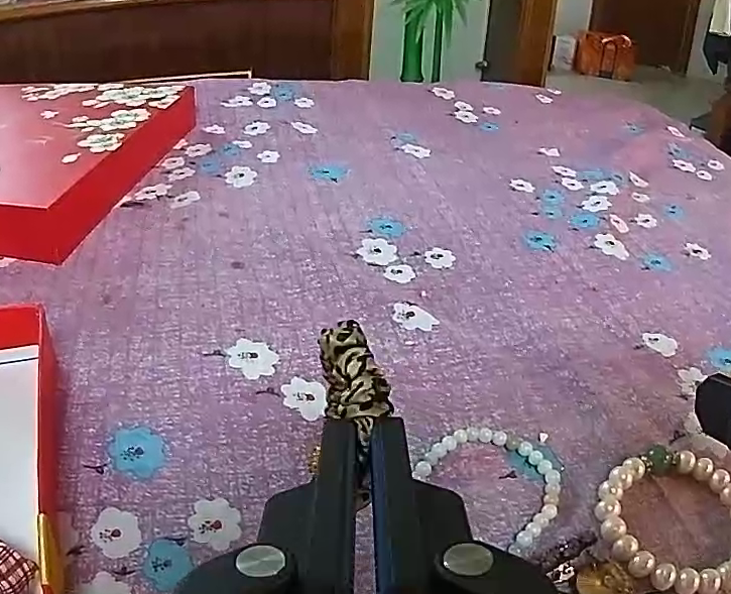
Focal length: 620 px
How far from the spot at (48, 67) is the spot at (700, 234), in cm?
The distance is about 72.9 cm.
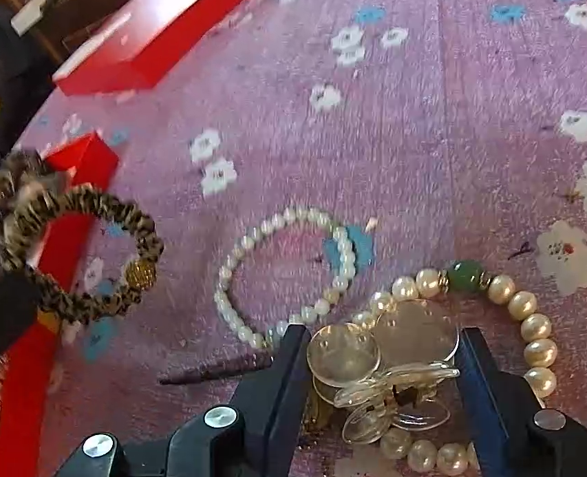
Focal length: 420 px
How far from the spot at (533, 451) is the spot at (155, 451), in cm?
The distance is about 7.6 cm.
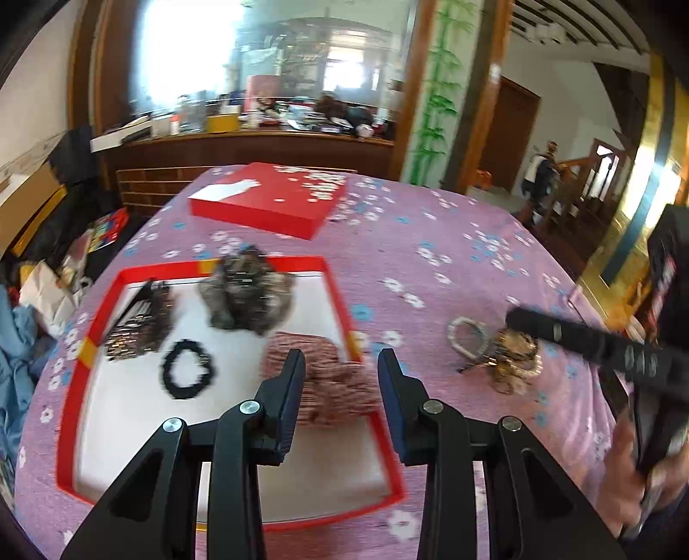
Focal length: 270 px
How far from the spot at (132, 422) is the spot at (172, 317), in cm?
The distance is about 11.9 cm.
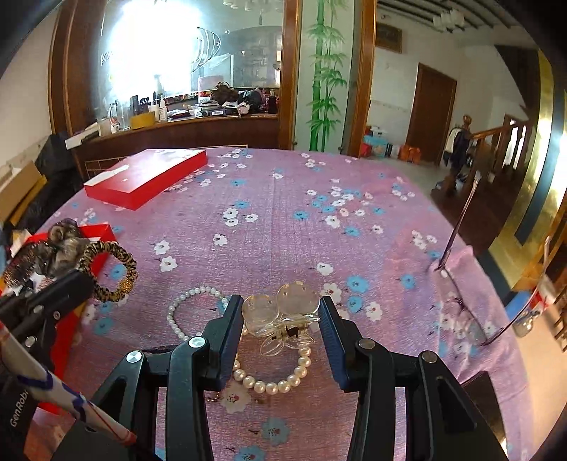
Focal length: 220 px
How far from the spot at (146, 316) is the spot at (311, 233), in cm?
The distance is about 22.3 cm.
